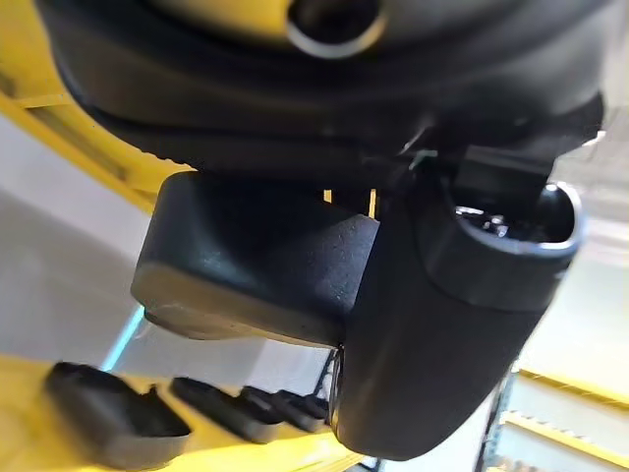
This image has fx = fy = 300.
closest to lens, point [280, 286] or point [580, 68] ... point [580, 68]
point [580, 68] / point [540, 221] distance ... 27 mm
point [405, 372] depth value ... 71 mm
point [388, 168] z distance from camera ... 62 mm
